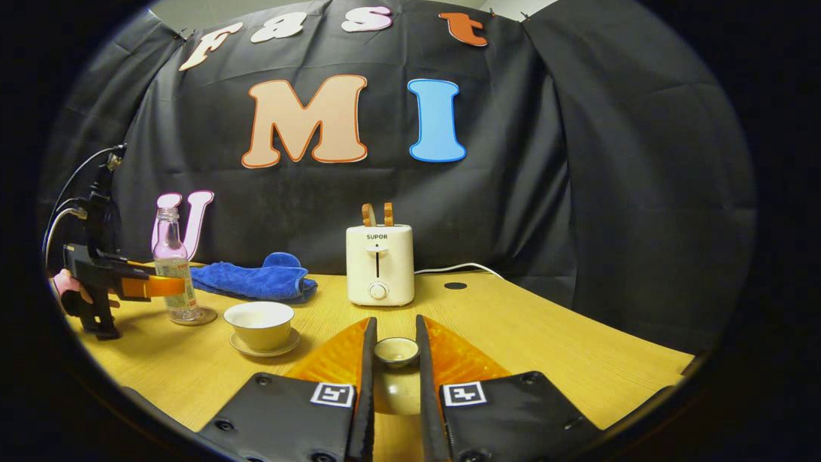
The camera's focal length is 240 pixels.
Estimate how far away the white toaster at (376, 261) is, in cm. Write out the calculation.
True span ≈ 12.4 cm
Edges: (346, 261), (413, 261)
Span in the image = 413 − 346 = 67 px
Distance from the camera = focal length × true span / span in the image = 240 × 12.4 / 67 = 44.4 cm
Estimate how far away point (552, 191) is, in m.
0.605
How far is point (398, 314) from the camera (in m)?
0.391
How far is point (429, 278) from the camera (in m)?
0.647
